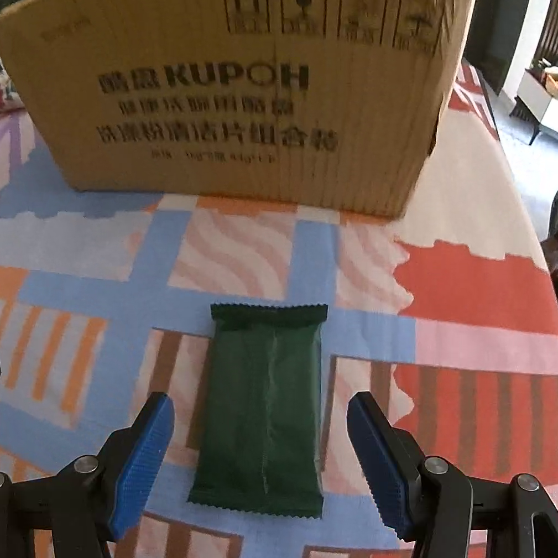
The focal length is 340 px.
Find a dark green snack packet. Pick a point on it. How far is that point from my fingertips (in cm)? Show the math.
Where the fingertips would meet: pixel (263, 399), depth: about 12.9 cm
Dark green snack packet: pixel (256, 464), depth: about 12.4 cm
Ahead = object depth - fingertip depth = 12.4 - 12.9 = -0.5 cm
Right of the fingertips: about -0.3 cm
Down from the fingertips: about 2.6 cm
Straight-line distance = sqrt(ahead^2 + right^2 + down^2) = sqrt((-0.5)^2 + (-0.3)^2 + 2.6^2) = 2.7 cm
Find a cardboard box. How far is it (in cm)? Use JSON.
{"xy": [281, 70], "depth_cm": 11.7}
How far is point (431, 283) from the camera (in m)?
0.17
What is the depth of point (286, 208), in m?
0.20
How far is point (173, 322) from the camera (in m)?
0.17
